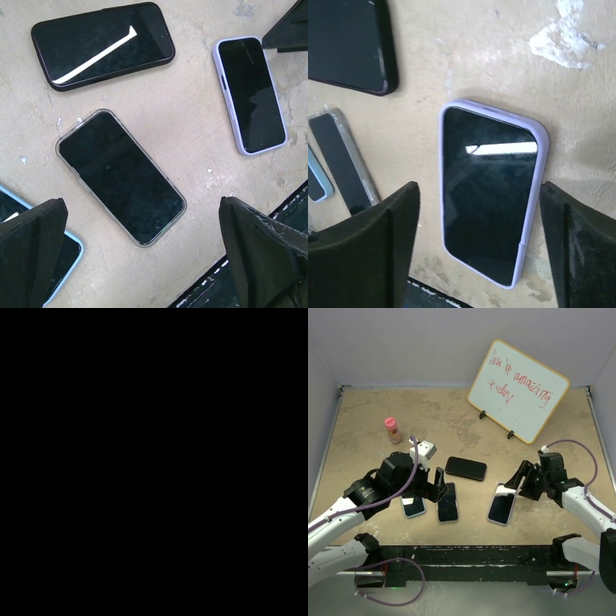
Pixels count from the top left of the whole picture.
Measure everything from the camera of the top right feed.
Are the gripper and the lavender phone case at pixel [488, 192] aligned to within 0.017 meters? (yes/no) No.
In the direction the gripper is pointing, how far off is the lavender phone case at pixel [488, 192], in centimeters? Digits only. 2.1
